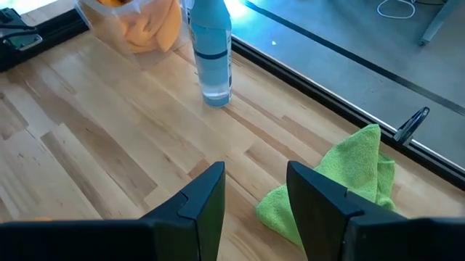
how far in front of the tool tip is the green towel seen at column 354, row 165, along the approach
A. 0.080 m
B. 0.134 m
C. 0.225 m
C.
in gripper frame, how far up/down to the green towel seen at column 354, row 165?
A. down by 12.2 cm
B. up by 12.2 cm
A.
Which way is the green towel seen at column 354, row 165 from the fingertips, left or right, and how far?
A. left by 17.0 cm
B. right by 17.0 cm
B.
